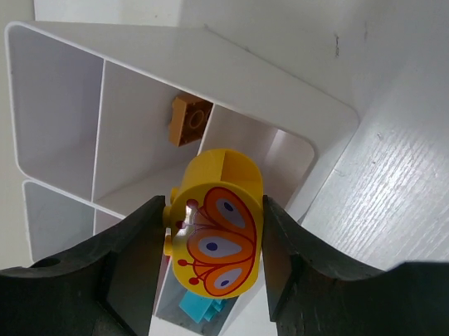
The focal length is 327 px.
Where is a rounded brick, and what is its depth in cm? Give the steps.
Position in the image: (217, 235)
Opposite edges: (211, 149), (215, 299)
Span in the image = sqrt((215 - 211)^2 + (299 - 149)^2) = 150 px
True span ≈ 6.7 cm
Depth = focal length * true span / span in the image = 327 * 6.7 / 150 = 14.6 cm
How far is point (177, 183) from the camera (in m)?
0.237
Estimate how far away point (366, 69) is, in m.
0.188
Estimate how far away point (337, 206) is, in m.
0.227
